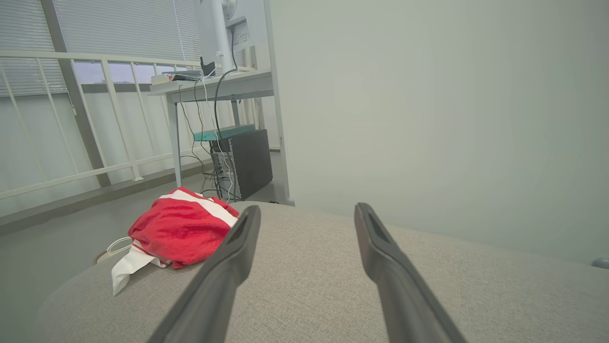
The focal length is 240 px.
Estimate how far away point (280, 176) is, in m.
2.226
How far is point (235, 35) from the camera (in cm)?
109.5
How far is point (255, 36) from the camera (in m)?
1.032
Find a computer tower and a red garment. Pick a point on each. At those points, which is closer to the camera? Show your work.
Computer tower: pixel (241, 153), depth ≈ 162.9 cm
Red garment: pixel (181, 230), depth ≈ 39.4 cm
Depths: 39.4 < 162.9
Closer: red garment
